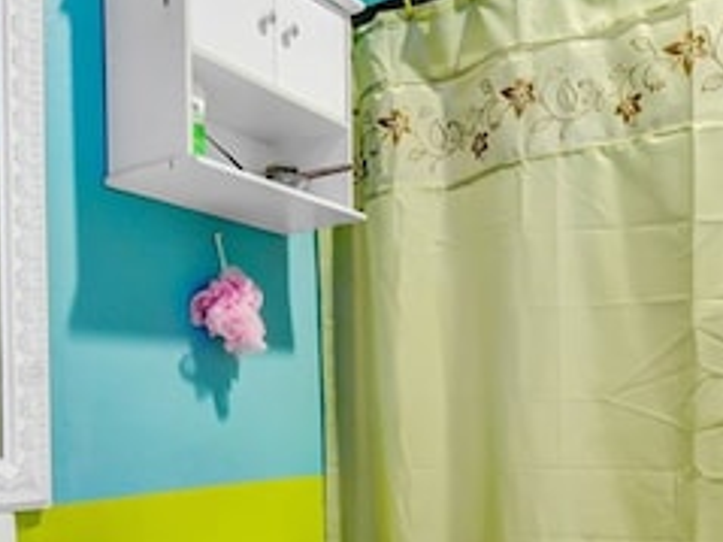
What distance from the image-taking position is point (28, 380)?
1204 mm

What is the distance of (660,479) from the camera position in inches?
60.8

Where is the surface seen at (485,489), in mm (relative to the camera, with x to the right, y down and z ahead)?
(242, 434, 1704)

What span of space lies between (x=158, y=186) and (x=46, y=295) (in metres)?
0.27

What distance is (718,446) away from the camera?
58.8 inches

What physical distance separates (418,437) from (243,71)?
770 millimetres

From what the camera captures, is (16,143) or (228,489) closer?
(16,143)

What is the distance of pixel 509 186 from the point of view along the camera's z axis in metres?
1.74

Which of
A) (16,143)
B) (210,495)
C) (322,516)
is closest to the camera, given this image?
(16,143)

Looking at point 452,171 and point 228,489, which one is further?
point 452,171

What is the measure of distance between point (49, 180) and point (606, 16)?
1.03 meters

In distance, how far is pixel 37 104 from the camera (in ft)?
4.23

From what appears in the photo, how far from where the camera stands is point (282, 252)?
1.78 m

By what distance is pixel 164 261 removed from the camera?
1485 millimetres

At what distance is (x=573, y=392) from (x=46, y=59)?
104cm

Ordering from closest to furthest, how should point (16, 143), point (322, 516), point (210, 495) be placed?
point (16, 143), point (210, 495), point (322, 516)

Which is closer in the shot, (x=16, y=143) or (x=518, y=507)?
(x=16, y=143)

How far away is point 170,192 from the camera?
4.78 ft

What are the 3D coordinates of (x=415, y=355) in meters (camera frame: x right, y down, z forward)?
(0.11, 0.18, 1.77)

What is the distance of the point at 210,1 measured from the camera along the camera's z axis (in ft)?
4.60

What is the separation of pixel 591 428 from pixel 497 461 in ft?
0.63

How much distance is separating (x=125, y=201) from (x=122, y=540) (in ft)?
1.77

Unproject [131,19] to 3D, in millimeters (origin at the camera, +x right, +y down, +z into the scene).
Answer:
(-351, -368, 1395)
